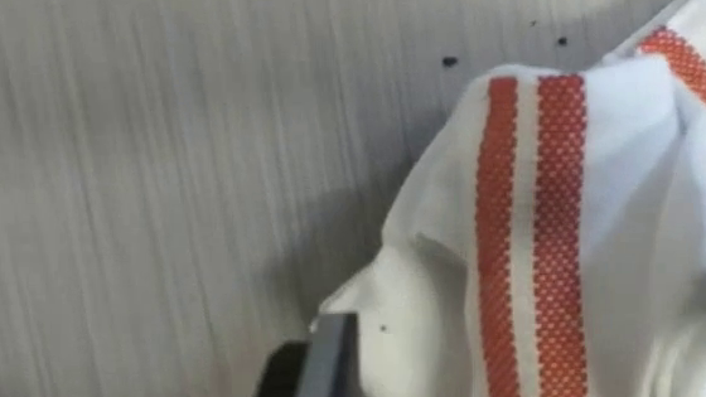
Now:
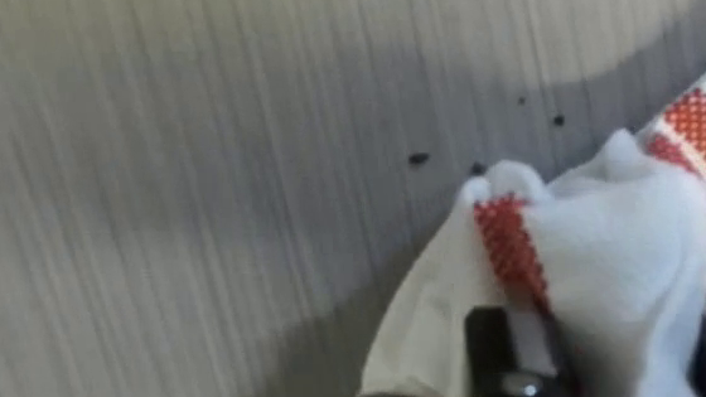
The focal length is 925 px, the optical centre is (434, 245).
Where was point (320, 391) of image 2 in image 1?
[353, 247]
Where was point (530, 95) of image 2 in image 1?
[540, 19]
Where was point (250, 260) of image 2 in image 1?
[308, 133]
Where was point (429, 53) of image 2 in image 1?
out of view
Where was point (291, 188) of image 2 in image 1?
[347, 77]
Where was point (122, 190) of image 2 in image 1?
[213, 67]
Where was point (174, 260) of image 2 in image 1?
[248, 128]
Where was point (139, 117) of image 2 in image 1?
[232, 9]
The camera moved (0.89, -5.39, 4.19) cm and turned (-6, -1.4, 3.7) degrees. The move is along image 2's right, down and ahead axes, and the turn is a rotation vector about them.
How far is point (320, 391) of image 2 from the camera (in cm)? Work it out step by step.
Same point in image 1: (353, 247)
Lens distortion: small
With the camera's turn undone = (353, 247) rotated by (6, 1.4, -3.7) degrees = (373, 154)
Parallax in y = 154 − 391 = -237 px
Pixels from centre = 154 − 245 = -91 px
Depth = (focal length × move down − pixels from centre × move ahead) ÷ parallax = (925 × (-5.39) − (-91) × 4.19) ÷ (-237) = (-4985.75 − (-381.29)) ÷ (-237) = -4604.46 ÷ (-237) = 19.4 cm
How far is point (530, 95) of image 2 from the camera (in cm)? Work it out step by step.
Same point in image 1: (540, 19)
Lens distortion: small
With the camera's turn undone = (540, 19) rotated by (6, 1.4, -3.7) degrees = (548, -95)
Parallax in y = -95 − 95 = -190 px
Pixels from centre = -95 − 245 = -340 px
Depth = (focal length × move down − pixels from centre × move ahead) ÷ parallax = (925 × (-5.39) − (-340) × 4.19) ÷ (-190) = (-4985.75 − (-1424.6)) ÷ (-190) = -3561.15 ÷ (-190) = 18.7 cm
